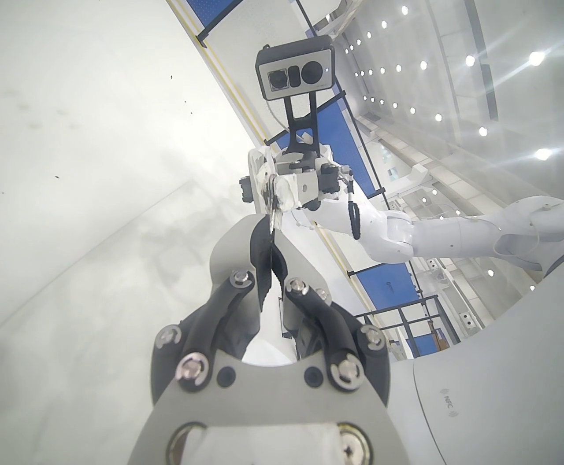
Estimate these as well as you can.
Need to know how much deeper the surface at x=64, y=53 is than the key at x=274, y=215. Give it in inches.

1.9

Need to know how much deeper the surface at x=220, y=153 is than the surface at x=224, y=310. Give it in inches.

12.8

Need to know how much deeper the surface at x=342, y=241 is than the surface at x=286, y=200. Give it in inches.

149.0

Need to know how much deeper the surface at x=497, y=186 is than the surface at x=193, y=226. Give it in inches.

155.7

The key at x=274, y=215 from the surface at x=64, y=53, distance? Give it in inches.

10.6

